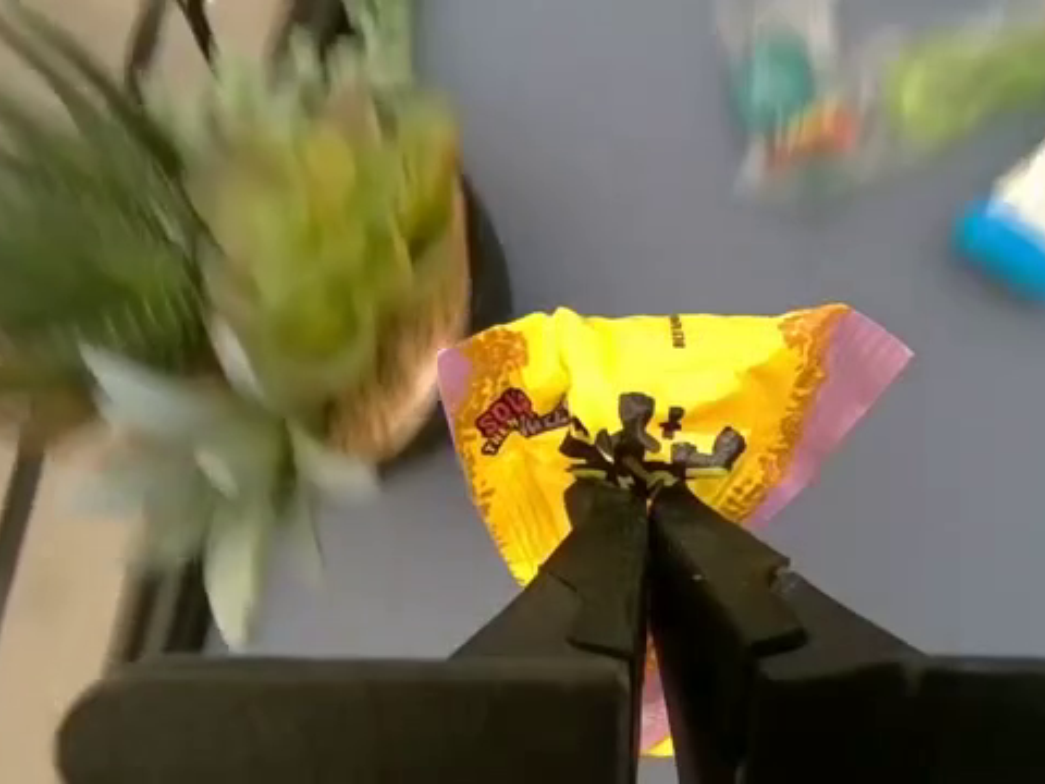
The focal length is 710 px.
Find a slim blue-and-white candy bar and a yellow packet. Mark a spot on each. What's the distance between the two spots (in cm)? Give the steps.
Slim blue-and-white candy bar: at (1043, 236), depth ≈ 16.6 cm
Yellow packet: at (647, 401), depth ≈ 9.9 cm
Difference across the image ≈ 10.7 cm
Depth difference = 16.6 - 9.9 = 6.7 cm
Distance = √(difference across the image² + depth difference²) = √(10.7² + 6.7²) = 12.6 cm
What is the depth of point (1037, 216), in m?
0.166
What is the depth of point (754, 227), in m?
0.194
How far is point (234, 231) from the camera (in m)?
0.140
